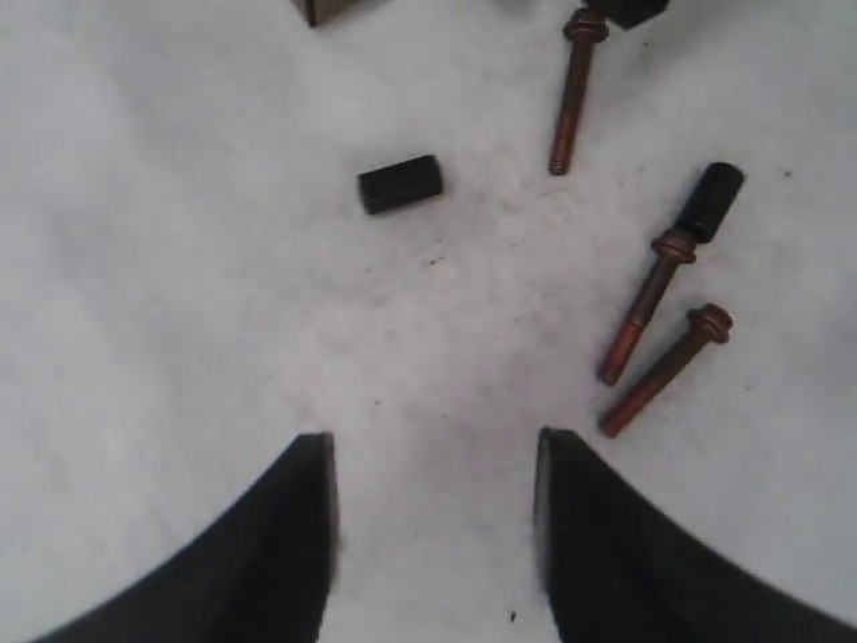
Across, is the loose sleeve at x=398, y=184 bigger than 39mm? nope
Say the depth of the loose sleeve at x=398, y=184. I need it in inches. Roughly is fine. 11in
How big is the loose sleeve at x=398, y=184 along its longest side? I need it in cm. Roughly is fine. 4cm
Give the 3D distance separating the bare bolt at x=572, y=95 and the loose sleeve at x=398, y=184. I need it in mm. 91mm
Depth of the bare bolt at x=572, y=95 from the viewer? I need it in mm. 296mm
